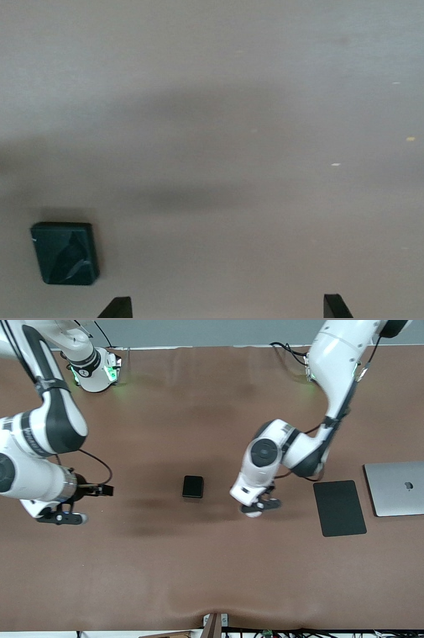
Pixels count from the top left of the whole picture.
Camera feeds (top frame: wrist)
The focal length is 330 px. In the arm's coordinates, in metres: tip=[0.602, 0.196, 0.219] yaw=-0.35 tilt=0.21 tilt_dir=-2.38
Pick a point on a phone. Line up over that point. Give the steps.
Phone: at (64, 253)
Going straight down, the gripper lands at: (256, 177)
Offset right in the image ≈ -0.239 m
Offset up in the image ≈ -0.096 m
Image right, in the arm's axes = (cos(yaw), sin(yaw)) = (cos(-0.35), sin(-0.35)) = (0.939, -0.343)
Image up, in the arm's axes = (-sin(yaw), cos(yaw)) = (0.343, 0.939)
Move = offset right × image right + offset up × image up = -0.239 × (0.939, -0.343) + (-0.096) × (0.343, 0.939) = (-0.257, -0.008) m
Goal = tip + move = (0.602, 0.196) + (-0.257, -0.008) = (0.345, 0.188) m
Distance to move = √((-0.257)² + (-0.008)²) = 0.257 m
Lined up before moving (within 0.02 m)? 0.257 ≥ 0.02, so no
